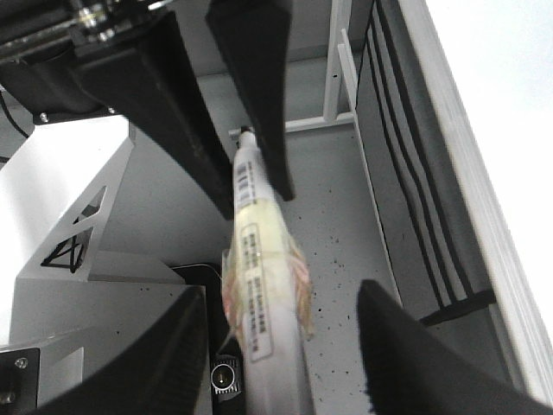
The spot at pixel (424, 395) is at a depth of 6.6 centimetres.
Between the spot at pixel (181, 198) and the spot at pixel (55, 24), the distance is 112.6 centimetres.
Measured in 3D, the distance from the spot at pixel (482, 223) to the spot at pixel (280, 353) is 22.6 centimetres.
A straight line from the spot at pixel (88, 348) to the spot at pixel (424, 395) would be 57.4 centimetres long.
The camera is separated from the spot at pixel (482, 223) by 27.6 centimetres.
